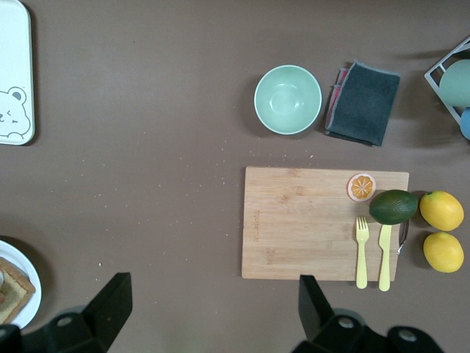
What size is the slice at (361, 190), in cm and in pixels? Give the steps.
Real size ≈ 5.6 cm
Edge pixels: (361, 173), (361, 201)
Size in pixels = 201 - 173 = 28 px
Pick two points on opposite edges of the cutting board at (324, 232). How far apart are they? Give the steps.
Real size ≈ 23.6 cm
Edge pixels: (323, 279), (326, 169)
Size in pixels = sqrt((326 - 323)^2 + (279 - 169)^2) = 110 px
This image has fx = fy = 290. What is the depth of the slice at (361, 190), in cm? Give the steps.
Distance = focal length * real size / size in pixels = 290 * 5.6 / 28 = 58.0 cm
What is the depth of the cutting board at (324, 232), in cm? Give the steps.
Distance = focal length * real size / size in pixels = 290 * 23.6 / 110 = 62.2 cm
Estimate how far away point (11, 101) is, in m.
0.55
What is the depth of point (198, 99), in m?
0.55
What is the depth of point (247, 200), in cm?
57.2
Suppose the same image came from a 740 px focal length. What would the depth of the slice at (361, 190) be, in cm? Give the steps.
Distance = focal length * real size / size in pixels = 740 * 5.6 / 28 = 148.0 cm
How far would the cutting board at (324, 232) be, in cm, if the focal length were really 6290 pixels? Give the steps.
Distance = focal length * real size / size in pixels = 6290 * 23.6 / 110 = 1349.5 cm
